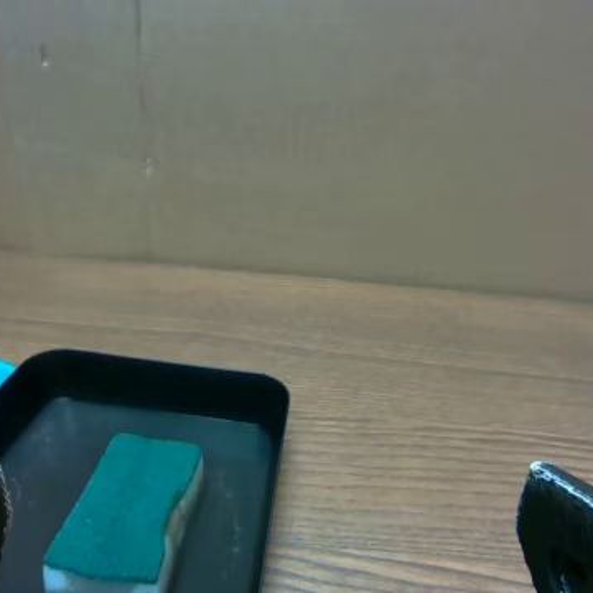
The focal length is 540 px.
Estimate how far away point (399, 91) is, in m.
0.54
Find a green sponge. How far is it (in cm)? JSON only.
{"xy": [112, 550], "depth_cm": 25.2}
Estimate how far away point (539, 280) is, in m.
0.62
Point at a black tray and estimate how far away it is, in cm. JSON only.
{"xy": [76, 397], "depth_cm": 39.4}
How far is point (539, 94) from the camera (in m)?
0.53
